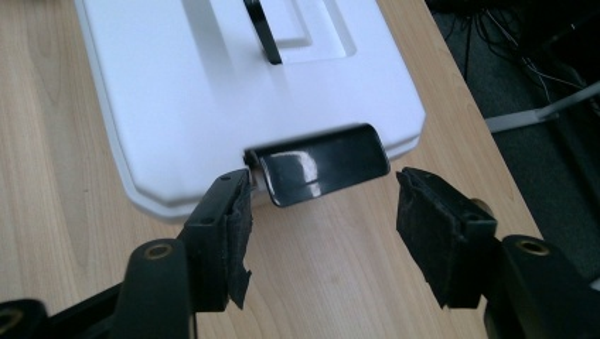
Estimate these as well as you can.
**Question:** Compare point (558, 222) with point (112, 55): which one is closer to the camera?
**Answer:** point (112, 55)

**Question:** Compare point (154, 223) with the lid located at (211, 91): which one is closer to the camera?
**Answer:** the lid located at (211, 91)

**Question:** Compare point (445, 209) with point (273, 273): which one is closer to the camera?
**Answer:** point (445, 209)

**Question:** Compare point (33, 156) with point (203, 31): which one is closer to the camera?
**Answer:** point (203, 31)

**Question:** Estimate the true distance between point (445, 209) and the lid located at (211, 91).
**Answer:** 13.1 centimeters

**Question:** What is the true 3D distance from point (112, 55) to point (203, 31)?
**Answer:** 4.9 centimeters

